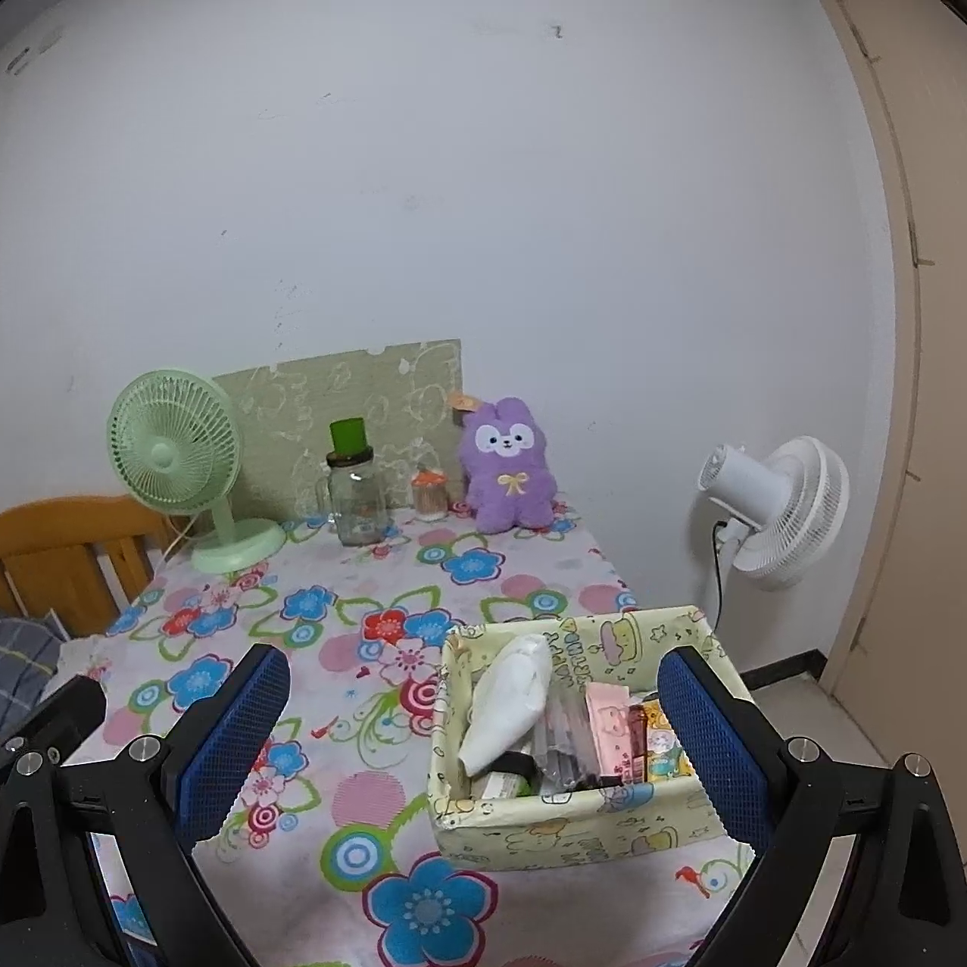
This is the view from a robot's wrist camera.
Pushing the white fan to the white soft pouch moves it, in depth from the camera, closer
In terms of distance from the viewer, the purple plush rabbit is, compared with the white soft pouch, farther.
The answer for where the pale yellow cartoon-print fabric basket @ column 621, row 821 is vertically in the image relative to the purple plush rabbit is down.
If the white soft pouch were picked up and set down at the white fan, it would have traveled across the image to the right.
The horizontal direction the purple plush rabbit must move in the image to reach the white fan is right.
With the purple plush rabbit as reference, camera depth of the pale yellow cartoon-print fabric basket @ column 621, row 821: closer.
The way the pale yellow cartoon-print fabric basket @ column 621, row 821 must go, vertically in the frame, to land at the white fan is up.
